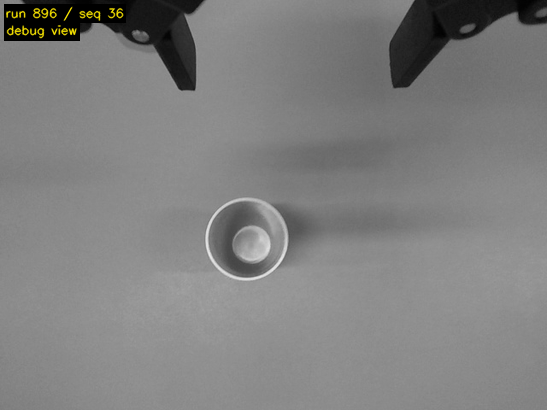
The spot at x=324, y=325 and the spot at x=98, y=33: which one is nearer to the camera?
the spot at x=324, y=325

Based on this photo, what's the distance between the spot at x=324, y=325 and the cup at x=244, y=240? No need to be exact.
141 mm

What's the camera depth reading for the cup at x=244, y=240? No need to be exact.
415 mm

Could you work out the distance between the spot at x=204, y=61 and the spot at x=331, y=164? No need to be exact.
225 mm

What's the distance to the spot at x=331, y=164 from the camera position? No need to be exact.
434 mm

